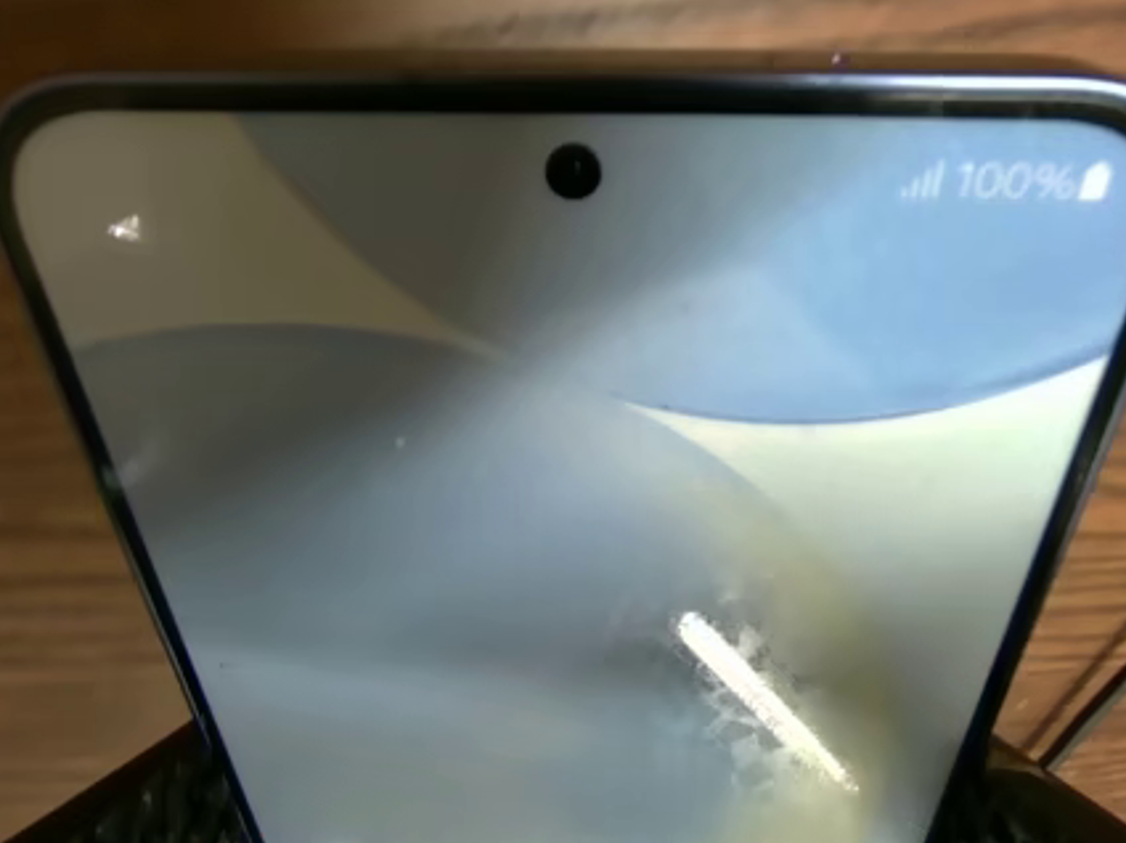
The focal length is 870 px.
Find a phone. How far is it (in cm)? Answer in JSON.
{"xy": [594, 377], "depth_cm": 5.8}
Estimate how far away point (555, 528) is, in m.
0.07
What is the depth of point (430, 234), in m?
0.05
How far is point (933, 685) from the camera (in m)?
0.07
